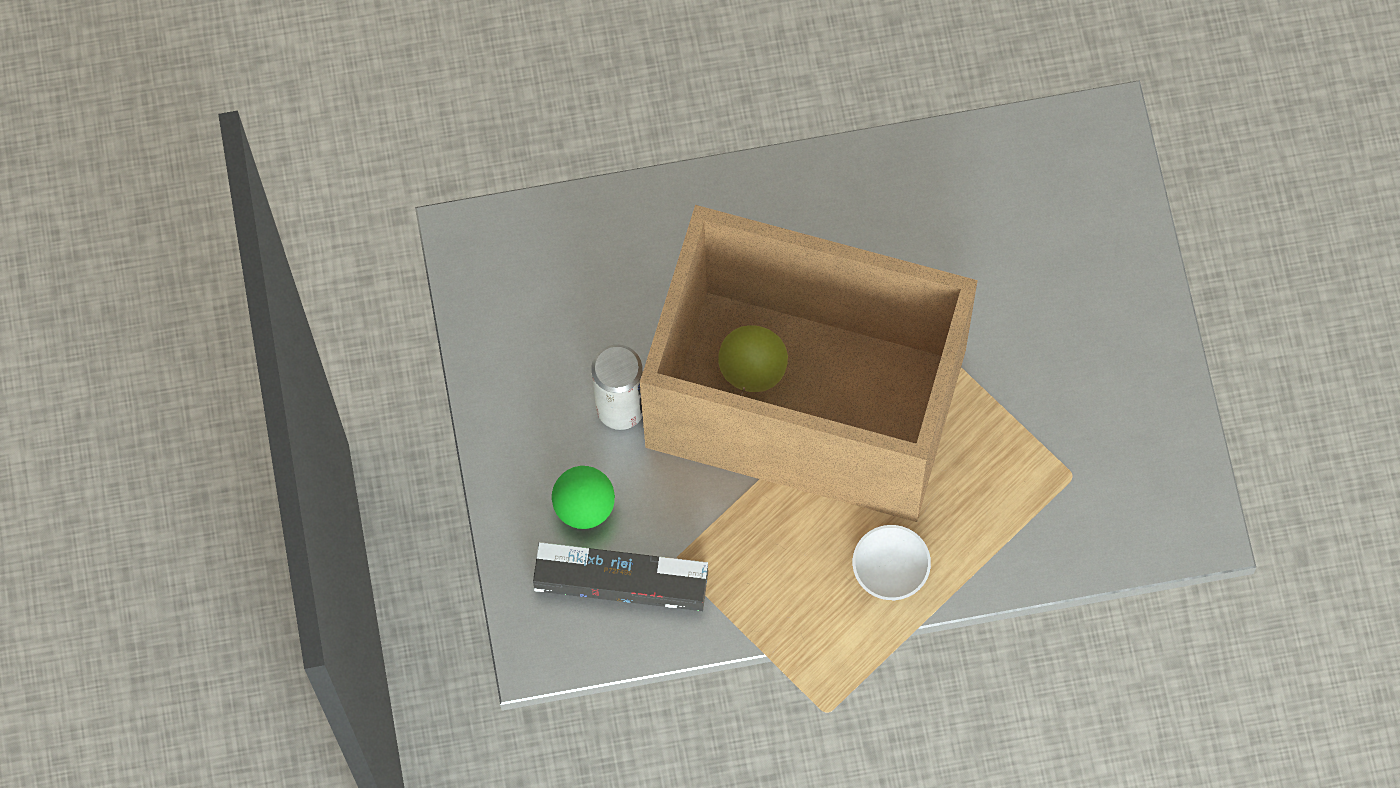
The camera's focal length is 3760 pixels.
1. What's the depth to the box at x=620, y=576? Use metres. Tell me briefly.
Somewhere near 3.93 meters.
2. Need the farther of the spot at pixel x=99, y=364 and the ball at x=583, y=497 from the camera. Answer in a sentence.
My answer is the spot at pixel x=99, y=364.
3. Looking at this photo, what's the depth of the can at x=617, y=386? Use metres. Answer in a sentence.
That's 3.90 meters.
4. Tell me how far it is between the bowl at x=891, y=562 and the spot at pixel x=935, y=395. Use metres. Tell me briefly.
About 0.25 meters apart.
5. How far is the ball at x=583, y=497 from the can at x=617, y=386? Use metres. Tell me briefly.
~0.13 meters
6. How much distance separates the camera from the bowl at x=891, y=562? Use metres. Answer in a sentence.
It's roughly 3.97 meters from the lens.
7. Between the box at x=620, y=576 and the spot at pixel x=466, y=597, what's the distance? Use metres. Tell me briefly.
approx 0.90 meters
